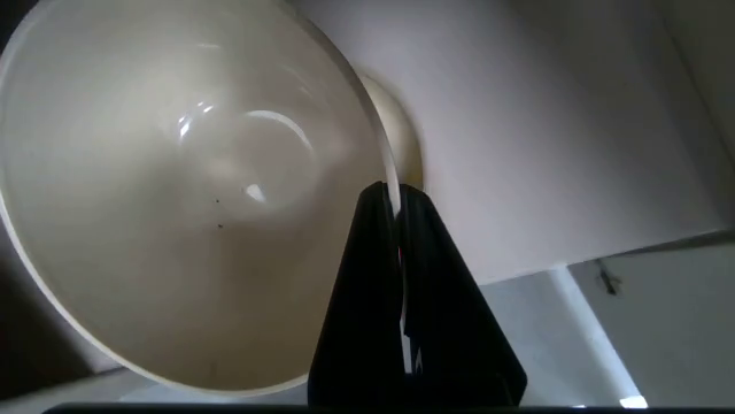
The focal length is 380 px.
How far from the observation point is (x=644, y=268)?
0.36 metres

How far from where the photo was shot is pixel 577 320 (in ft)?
1.95

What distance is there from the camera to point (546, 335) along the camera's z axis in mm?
597

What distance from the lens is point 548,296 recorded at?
0.61m

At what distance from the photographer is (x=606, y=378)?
0.57 m

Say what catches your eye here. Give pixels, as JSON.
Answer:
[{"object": "bowl", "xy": [196, 197]}]

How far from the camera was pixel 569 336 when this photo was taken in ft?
1.93
